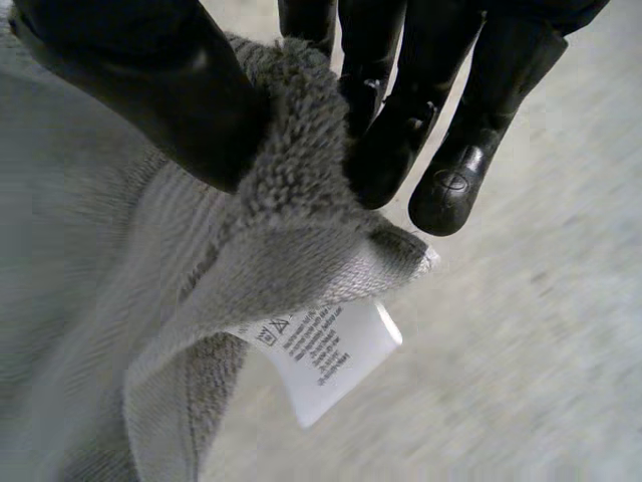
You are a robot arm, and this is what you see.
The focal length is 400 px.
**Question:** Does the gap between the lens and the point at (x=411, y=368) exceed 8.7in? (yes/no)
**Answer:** yes

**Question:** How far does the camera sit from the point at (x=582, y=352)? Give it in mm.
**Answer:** 563

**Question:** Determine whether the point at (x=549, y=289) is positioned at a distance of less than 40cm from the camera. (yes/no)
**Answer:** no

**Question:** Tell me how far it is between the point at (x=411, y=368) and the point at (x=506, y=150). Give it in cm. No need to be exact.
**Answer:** 40

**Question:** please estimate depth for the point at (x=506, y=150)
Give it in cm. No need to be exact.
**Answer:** 66

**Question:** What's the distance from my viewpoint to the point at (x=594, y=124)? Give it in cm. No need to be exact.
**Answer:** 71

